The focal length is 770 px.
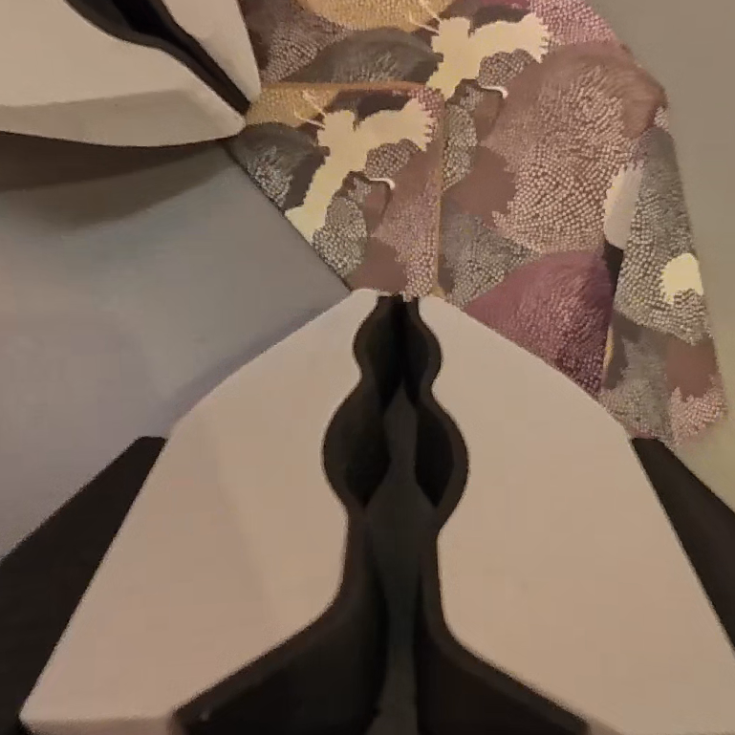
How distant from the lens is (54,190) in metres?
0.153

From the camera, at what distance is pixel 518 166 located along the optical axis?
147 millimetres

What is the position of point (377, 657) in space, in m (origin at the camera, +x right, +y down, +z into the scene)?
(0.002, 0.053, 0.140)

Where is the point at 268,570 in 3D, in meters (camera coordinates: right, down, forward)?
(-0.010, 0.020, 0.077)

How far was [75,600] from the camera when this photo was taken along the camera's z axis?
0.074 metres

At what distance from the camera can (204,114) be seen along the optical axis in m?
0.136

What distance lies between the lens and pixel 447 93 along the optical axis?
0.490ft

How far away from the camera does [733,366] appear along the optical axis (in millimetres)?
141

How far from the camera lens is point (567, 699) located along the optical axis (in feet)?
0.212

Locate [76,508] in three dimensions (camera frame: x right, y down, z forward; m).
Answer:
(-0.031, 0.015, 0.085)

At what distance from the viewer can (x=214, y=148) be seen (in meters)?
0.152

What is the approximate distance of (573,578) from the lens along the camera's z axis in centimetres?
7.6
